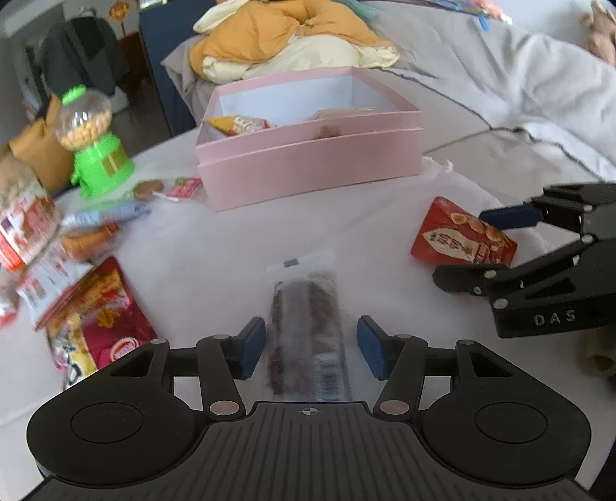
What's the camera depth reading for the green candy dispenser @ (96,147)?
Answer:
Approximately 28 cm.
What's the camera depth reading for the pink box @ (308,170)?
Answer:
Approximately 24 cm.
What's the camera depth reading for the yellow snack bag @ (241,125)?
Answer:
Approximately 24 cm.
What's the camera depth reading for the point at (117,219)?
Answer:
Approximately 22 cm.
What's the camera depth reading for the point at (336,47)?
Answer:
Approximately 67 cm.
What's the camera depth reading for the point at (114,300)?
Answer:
Approximately 18 cm.
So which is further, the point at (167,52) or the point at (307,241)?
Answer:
The point at (167,52) is the farther one.
